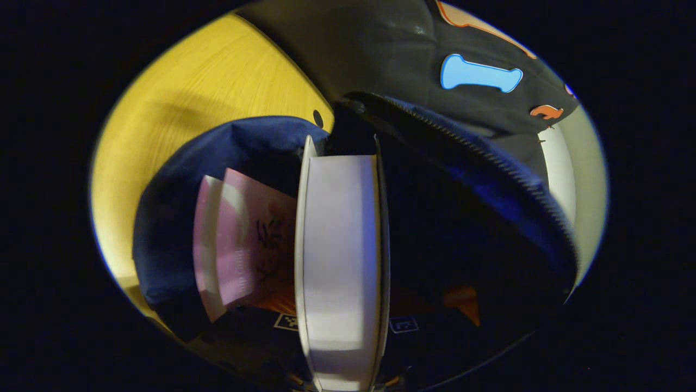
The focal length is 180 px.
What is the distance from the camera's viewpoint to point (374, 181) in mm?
74

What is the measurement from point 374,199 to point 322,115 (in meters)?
0.436

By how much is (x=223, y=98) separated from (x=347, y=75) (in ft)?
1.070

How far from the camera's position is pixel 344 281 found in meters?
0.061

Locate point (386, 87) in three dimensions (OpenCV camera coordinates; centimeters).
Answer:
(9.9, -33.5, 36.7)

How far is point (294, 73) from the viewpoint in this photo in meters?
0.269

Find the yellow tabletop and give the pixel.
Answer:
(207, 98)

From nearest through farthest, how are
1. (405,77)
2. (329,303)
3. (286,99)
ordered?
1. (329,303)
2. (286,99)
3. (405,77)

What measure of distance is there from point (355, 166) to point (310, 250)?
0.045 metres

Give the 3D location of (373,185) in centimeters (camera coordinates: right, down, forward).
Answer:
(1.1, -0.7, 7.4)

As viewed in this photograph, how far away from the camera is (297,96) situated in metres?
0.284

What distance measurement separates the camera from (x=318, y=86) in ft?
1.223

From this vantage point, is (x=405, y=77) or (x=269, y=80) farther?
(x=405, y=77)

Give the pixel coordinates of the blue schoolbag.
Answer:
(229, 158)

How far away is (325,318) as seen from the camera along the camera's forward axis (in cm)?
5.5

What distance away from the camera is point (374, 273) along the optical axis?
0.062 meters

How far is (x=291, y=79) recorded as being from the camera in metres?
0.257

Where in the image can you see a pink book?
[238, 234]

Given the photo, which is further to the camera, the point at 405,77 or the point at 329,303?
the point at 405,77

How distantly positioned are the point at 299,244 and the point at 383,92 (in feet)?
1.618

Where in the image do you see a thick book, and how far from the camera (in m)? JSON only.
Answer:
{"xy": [337, 256], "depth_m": 0.064}
